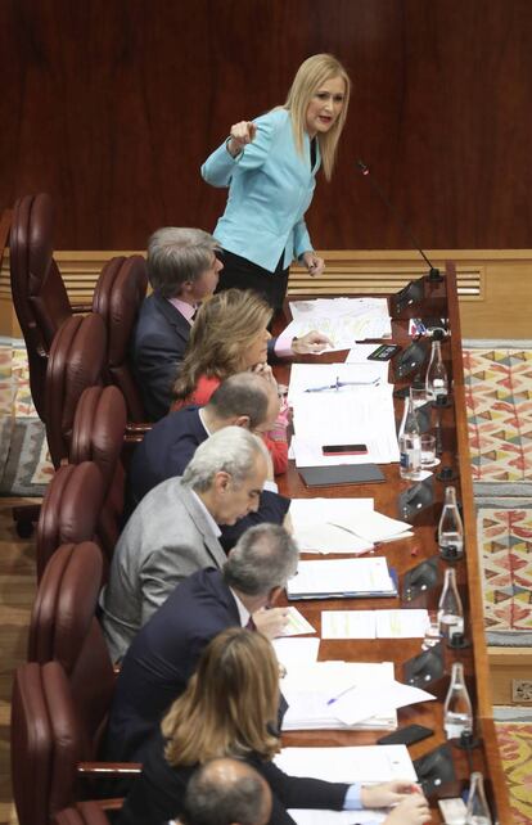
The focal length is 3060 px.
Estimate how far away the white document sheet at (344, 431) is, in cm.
894.5
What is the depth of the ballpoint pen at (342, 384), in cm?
946.9
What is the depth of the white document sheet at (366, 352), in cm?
987.5
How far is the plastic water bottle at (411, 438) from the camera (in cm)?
832.8
